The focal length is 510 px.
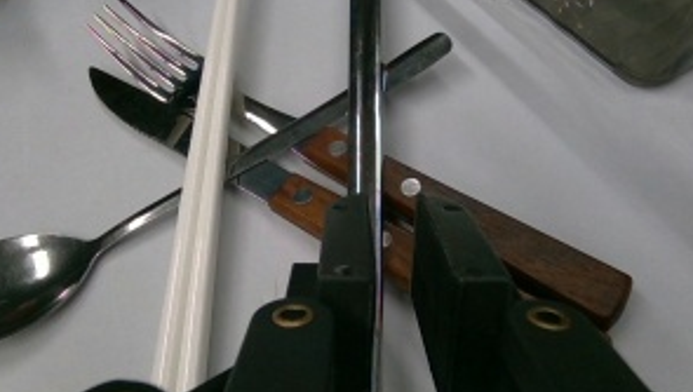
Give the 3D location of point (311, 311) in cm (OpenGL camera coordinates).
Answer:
(-0.5, -1.5, -6.8)

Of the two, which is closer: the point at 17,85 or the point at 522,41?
the point at 522,41

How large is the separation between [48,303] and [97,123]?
0.240 feet

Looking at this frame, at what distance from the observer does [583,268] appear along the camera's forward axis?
0.126 metres

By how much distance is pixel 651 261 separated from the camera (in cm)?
13.5

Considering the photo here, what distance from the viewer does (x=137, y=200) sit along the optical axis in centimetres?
16.9

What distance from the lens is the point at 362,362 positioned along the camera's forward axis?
0.071 m

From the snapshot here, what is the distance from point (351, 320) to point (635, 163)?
0.388 feet

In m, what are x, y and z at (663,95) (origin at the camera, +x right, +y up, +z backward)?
(0.099, 0.032, -0.160)

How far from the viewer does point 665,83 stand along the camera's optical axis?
16.1 cm

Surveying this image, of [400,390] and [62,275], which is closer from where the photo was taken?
[400,390]

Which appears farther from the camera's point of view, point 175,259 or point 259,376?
point 175,259

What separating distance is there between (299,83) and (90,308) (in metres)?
0.101

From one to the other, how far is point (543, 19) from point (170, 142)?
138 mm

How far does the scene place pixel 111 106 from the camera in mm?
189

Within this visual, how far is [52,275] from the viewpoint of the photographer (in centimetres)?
15.2

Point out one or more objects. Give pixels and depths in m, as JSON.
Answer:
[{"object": "metal chopsticks", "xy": [365, 57], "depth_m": 0.166}]

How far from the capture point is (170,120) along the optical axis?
7.02 inches
